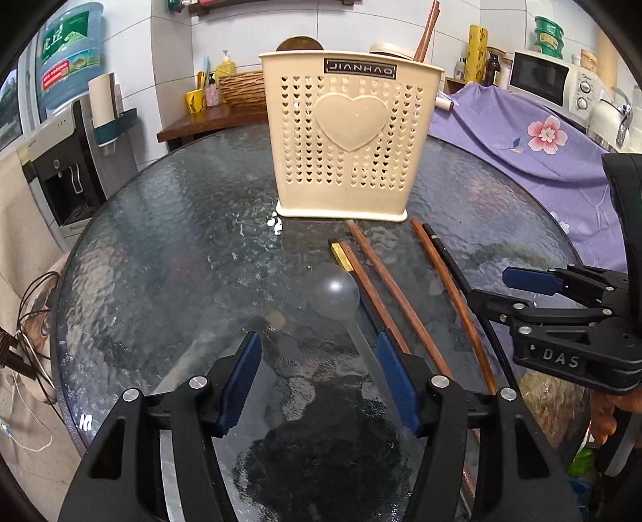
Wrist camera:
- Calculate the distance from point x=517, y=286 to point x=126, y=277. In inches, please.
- 13.8 inches.
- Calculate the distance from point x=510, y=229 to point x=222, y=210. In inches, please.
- 14.0 inches.
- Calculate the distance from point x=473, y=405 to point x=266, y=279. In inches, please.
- 6.2 inches.
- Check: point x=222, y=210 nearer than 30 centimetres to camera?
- Yep.
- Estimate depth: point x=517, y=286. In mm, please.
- 157 millimetres.
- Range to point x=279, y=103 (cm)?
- 15.4 centimetres.
